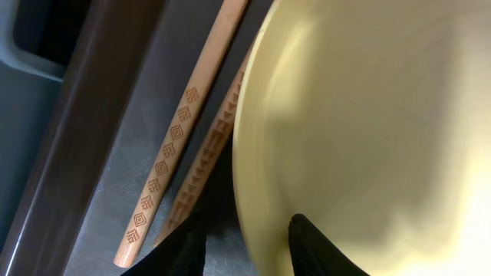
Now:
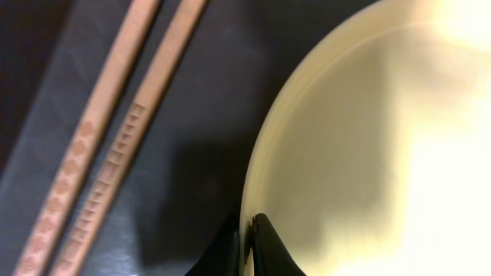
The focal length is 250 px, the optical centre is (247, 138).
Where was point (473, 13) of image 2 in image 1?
out of view
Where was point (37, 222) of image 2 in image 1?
[146, 183]
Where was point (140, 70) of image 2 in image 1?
[243, 35]
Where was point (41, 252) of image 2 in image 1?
[149, 210]
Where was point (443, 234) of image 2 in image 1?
out of view
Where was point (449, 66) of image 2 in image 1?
out of view
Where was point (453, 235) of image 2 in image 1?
out of view
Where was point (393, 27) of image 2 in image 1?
out of view
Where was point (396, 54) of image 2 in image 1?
out of view
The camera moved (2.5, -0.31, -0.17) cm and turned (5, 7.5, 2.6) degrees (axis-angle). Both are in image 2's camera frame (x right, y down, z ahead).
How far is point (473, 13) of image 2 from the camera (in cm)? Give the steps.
Same point in image 1: out of view, so can't triangulate
Estimated depth ≈ 10.9 cm
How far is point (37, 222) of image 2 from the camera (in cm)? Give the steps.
Same point in image 1: (146, 183)
Lens distortion: small
Corrected for the turn = (146, 183) rotated by (-5, -7.5, -2.6) degrees = (106, 215)
Disparity in x = 106 - 37 = 69 px
Pixels from centre = 106 - 247 = -141 px
Depth = (focal length · move right - pixels from centre · move ahead) / disparity = (250 · 2.5 - (-141) · (-0.17)) / 69 = (625 - 23.97) / 69 = 601.03 / 69 = 8.7 cm
